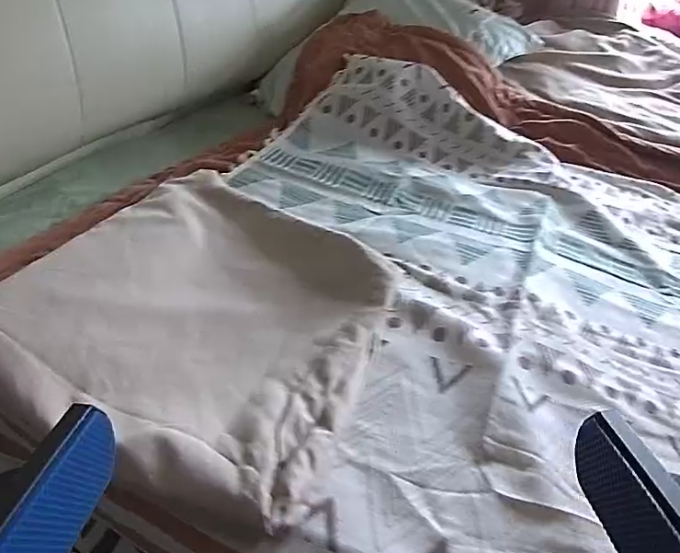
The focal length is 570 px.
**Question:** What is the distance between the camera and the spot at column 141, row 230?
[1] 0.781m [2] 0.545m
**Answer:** [2]

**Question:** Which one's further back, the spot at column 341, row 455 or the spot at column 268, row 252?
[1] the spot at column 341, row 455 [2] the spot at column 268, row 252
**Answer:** [2]

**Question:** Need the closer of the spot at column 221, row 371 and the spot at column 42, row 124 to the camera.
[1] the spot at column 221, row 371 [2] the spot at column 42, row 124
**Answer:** [1]

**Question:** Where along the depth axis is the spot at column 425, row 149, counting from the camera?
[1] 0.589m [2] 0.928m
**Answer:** [2]

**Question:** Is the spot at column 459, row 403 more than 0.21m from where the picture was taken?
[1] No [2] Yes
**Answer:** [2]

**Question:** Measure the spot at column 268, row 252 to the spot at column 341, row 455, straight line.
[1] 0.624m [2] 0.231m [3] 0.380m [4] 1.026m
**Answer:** [2]

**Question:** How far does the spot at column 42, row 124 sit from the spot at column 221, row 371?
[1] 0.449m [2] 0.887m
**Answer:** [1]

